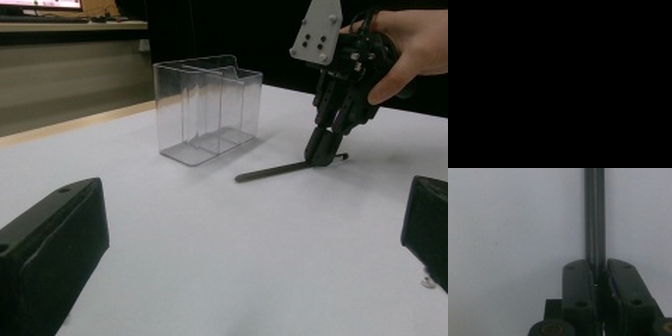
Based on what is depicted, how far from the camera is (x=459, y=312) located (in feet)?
0.36

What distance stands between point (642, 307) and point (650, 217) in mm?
49

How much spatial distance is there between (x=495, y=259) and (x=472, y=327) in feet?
0.09

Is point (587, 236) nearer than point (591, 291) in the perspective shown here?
No

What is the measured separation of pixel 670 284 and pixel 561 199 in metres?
0.05

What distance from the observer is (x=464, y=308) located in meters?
0.11

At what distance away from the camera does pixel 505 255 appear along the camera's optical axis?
0.360ft

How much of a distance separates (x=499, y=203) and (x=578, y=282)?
0.160 ft

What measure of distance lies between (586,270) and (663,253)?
0.119ft

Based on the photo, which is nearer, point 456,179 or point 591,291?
point 591,291

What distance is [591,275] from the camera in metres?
0.09

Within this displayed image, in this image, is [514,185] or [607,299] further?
[514,185]

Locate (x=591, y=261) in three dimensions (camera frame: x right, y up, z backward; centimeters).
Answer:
(1.1, -0.3, -9.9)

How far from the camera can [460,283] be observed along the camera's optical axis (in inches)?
4.34

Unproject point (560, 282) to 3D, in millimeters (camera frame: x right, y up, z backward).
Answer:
(0, -12, -108)

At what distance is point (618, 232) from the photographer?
0.11m

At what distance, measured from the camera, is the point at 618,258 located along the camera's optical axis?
0.10m

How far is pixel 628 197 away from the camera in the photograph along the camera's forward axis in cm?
10.9

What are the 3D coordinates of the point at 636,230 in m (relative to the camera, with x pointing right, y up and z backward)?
(0.029, 0.008, -0.108)

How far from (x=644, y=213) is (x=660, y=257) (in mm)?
18

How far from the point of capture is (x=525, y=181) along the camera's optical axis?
111mm
